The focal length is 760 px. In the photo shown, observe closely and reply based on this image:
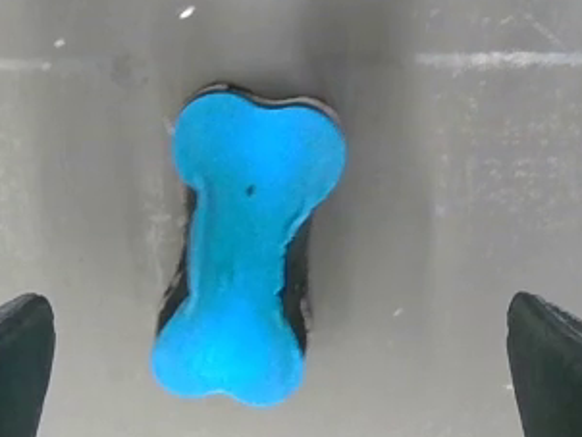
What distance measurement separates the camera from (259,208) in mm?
163

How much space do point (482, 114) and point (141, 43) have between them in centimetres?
8.1

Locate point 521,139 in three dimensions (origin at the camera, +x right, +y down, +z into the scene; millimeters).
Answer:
(55, -19, 180)

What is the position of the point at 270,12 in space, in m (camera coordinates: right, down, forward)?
(-0.005, -0.047, 0.171)

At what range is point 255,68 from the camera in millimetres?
175

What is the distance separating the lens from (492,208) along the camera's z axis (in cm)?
18.6

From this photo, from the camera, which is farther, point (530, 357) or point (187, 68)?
point (187, 68)

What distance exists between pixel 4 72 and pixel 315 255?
86 mm

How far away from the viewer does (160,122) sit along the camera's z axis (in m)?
0.18

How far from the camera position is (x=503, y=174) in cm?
18.3

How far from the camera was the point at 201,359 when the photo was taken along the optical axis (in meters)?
0.17

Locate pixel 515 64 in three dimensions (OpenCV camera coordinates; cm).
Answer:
(5.2, -3.6, 17.5)

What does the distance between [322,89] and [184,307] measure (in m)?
0.06

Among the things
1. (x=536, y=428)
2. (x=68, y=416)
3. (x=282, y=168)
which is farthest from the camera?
(x=68, y=416)

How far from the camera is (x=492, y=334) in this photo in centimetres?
19.8

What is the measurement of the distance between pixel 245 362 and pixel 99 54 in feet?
0.26

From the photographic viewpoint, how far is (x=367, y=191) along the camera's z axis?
0.18 meters

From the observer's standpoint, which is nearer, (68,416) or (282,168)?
(282,168)

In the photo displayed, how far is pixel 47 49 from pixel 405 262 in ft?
0.33

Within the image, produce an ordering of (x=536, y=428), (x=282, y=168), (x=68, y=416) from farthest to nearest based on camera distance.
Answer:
1. (x=68, y=416)
2. (x=282, y=168)
3. (x=536, y=428)

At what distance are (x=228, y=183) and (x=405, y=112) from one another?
4.7cm

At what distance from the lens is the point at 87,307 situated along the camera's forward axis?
7.70 inches

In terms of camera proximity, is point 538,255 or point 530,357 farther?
point 538,255
